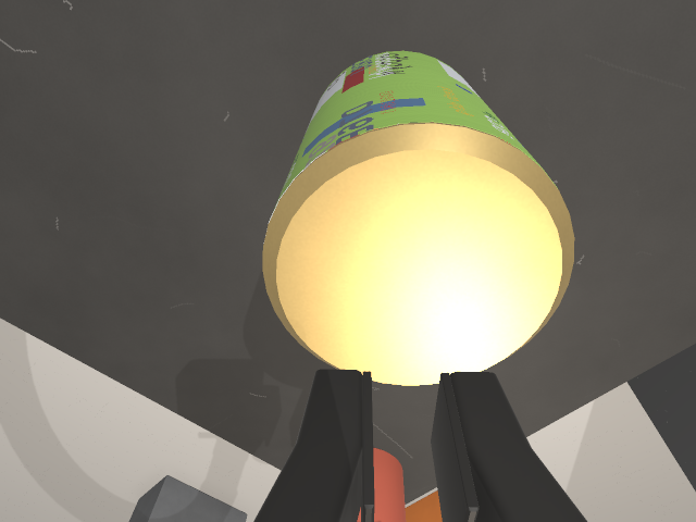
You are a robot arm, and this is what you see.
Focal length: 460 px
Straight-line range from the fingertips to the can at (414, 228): 38 mm.
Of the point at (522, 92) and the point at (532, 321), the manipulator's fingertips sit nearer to the point at (532, 321).
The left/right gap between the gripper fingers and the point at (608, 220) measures 108 mm to the right.
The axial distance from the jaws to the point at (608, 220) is 130 mm.
